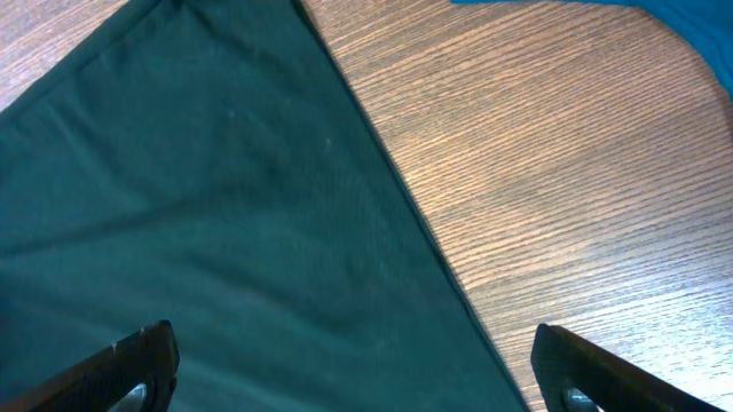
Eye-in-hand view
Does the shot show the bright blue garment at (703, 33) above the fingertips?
Yes.
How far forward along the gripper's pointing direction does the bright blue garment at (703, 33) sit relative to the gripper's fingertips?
5.1in.
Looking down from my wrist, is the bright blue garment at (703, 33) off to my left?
No.
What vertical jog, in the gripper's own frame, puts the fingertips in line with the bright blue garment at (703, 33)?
Up by 2.8in.
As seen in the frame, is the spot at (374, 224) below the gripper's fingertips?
No.
